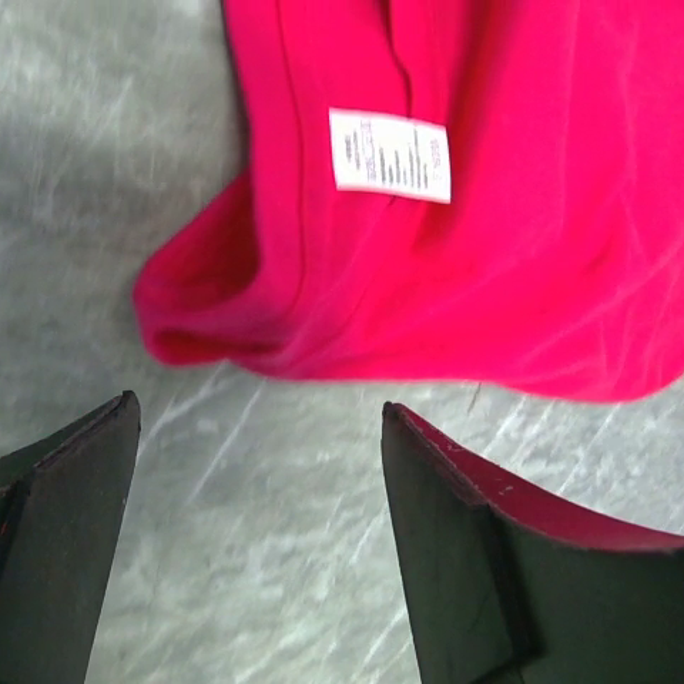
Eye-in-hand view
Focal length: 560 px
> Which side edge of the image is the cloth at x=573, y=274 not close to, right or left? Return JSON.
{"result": "left"}
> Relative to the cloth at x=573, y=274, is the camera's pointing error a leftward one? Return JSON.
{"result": "yes"}
